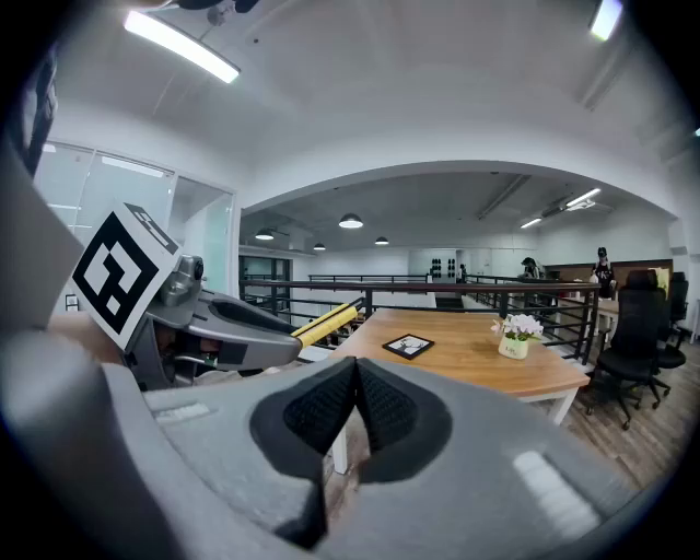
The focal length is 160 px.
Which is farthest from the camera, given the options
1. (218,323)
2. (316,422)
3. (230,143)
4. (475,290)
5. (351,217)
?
(351,217)

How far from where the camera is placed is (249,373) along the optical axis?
13.5 cm

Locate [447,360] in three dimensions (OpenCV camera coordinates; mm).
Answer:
(376, 331, 557)

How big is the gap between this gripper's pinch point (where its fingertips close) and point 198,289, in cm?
14.3

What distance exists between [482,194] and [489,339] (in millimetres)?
4771

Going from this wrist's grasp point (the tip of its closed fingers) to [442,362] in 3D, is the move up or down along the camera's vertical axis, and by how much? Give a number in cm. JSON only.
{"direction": "down", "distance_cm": 27.8}

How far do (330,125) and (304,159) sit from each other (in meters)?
0.57

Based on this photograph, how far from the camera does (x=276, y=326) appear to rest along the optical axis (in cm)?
17.4

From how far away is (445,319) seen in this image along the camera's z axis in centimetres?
106.5

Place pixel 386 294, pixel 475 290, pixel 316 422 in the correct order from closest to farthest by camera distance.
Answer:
1. pixel 316 422
2. pixel 475 290
3. pixel 386 294

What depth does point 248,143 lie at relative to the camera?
2182 mm

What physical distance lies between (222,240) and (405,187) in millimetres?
4013

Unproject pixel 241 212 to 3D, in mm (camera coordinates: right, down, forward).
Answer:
(-1916, -1097, 2442)

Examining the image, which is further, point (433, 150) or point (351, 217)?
point (351, 217)

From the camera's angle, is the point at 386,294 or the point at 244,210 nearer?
the point at 244,210

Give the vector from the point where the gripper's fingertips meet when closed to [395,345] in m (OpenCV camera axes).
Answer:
(0.204, 0.261, 0.602)

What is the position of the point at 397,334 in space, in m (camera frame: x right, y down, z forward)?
(0.249, 0.318, 0.863)

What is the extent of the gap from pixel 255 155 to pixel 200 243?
1.75m

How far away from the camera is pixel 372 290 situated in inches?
63.00

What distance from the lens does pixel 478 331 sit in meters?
0.79

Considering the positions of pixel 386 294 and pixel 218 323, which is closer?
pixel 218 323

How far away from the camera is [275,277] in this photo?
20.762ft

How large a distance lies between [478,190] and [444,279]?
3.58 m

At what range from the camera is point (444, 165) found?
1320 millimetres

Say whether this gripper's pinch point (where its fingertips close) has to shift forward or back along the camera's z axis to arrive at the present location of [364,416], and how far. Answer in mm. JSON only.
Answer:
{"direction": "back", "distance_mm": 20}

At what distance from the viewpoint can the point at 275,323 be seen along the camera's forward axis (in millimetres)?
174

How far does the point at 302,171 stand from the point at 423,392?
93.54 inches
